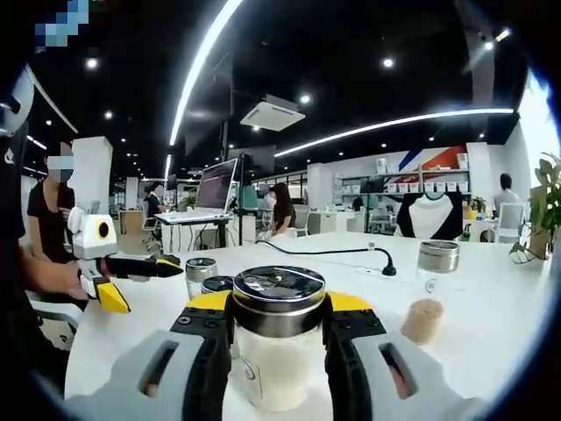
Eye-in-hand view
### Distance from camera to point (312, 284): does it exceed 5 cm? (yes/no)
yes

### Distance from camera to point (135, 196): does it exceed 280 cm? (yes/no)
yes

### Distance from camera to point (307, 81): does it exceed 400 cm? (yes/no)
no

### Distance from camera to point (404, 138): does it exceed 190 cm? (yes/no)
yes

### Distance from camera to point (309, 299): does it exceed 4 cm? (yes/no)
yes

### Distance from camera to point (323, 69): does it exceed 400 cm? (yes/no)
no

